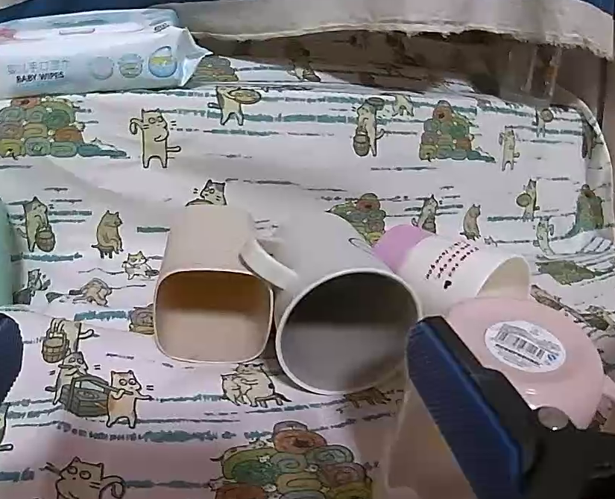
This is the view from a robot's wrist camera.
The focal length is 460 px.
**Question:** Point to a grey-white cup, then give the depth in cm.
**Answer:** (344, 321), 31.9 cm

**Question:** what depth is the pink cup at (533, 357) at
Give it in cm.
**Answer:** It's about 15.5 cm away.

**Question:** Give me the range from the camera to the beige square mug at (213, 293). Give it in cm.
**Answer:** Depth: 32.2 cm.

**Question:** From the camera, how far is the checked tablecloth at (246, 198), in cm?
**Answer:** This image doesn't seem to have a checked tablecloth in it.

**Question:** The point at (358, 163) — depth, in cm?
**Answer:** Looks like 43.2 cm.

**Question:** What is the depth value of the point at (96, 24), in cm?
**Answer:** Estimated at 31.7 cm.

